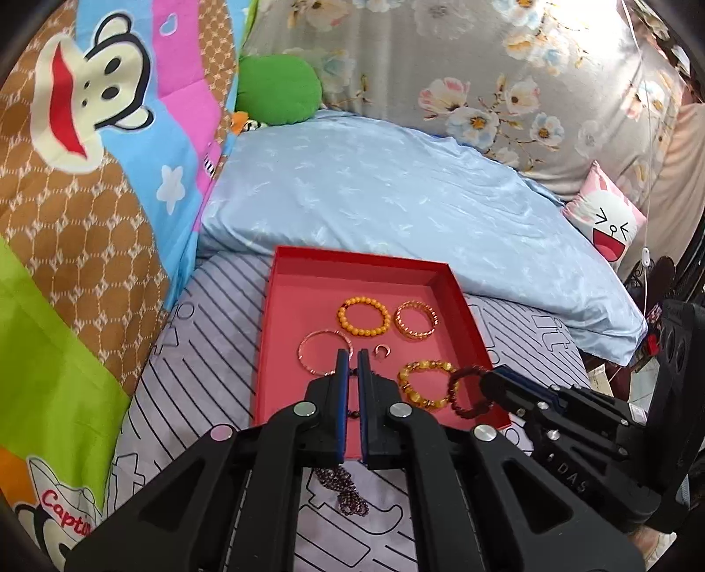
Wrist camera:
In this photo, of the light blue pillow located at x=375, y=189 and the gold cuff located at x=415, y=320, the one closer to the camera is the gold cuff.
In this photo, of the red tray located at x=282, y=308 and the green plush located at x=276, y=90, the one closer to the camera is the red tray.
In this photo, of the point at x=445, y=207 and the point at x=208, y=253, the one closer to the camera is the point at x=208, y=253.
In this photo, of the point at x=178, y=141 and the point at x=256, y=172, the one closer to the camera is the point at x=178, y=141.
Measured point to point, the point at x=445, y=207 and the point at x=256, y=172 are 387 millimetres apart.
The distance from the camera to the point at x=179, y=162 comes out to 269 millimetres.
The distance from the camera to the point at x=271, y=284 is 279 millimetres.
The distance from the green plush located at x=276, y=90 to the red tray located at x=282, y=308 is 734 millimetres.
